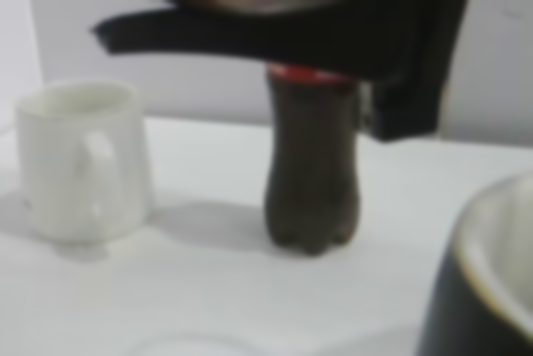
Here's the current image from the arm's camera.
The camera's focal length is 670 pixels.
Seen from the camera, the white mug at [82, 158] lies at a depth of 412 mm.
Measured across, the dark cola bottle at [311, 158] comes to 52 mm.
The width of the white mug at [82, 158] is 85 mm.
